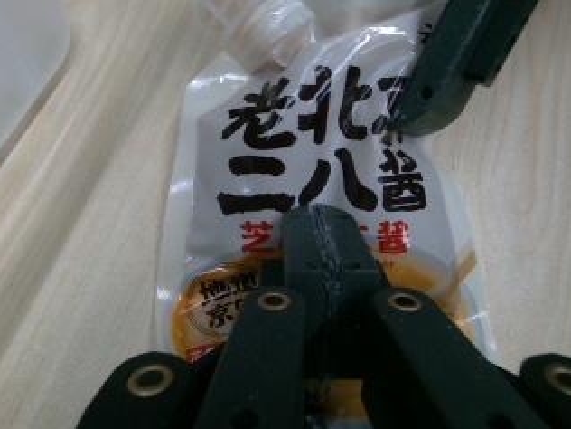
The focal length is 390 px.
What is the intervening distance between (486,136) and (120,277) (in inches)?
5.03

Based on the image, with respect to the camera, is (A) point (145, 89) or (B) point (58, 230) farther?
(A) point (145, 89)

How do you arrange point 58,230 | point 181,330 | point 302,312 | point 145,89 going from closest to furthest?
point 302,312 → point 181,330 → point 58,230 → point 145,89

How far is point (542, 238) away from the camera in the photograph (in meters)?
0.124

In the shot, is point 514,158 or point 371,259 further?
point 514,158

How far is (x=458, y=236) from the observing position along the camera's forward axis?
122 mm

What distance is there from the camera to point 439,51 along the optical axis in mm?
92

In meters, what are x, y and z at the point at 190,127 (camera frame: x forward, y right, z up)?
(0.126, -0.031, 0.028)

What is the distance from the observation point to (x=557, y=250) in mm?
123

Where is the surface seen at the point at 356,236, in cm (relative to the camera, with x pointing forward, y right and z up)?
(8.0, 1.4, -0.4)

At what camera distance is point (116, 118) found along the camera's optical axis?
12.7 centimetres

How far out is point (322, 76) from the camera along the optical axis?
0.094 metres

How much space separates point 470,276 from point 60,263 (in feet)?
0.389

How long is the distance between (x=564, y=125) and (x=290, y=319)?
0.451ft

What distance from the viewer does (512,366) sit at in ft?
0.357

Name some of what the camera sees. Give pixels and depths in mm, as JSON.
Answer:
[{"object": "spouted sauce pouch", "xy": [322, 160], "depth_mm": 94}]

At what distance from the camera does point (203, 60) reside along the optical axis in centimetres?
13.9
